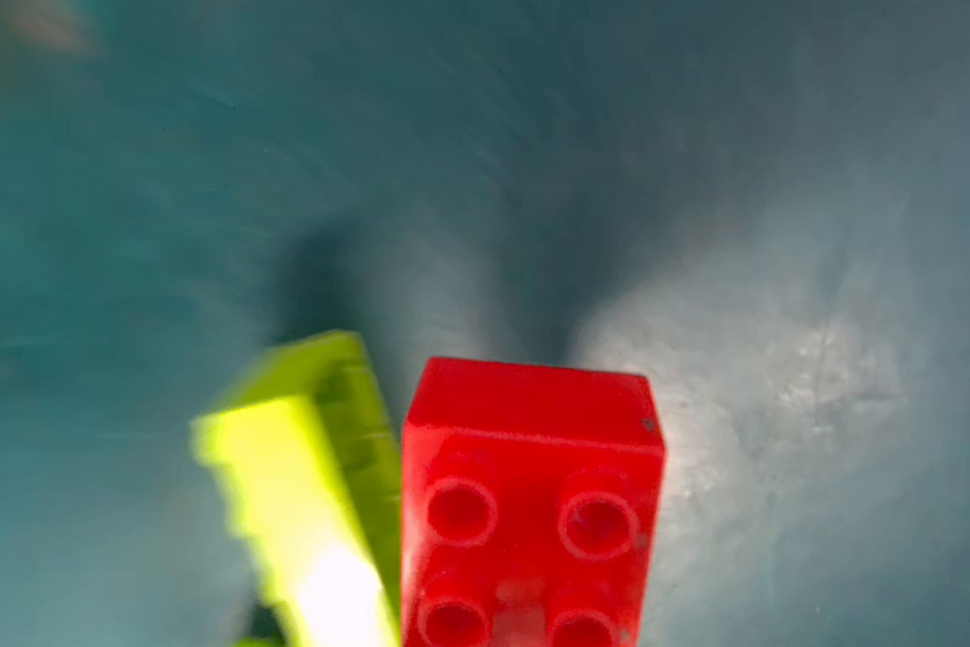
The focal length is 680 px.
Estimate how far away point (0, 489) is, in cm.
17.8
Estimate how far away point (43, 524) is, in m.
0.181
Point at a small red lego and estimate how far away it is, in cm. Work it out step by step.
Pixel: (533, 451)
Edge pixels: (402, 595), (639, 616)
Span in the image = √((639 - 402)² + (616 - 595)²) = 238 px
Physical span ≈ 2.9 cm
Depth = focal length × physical span / span in the image = 680 × 2.9 / 238 = 8.3 cm
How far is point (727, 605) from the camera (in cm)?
16.6
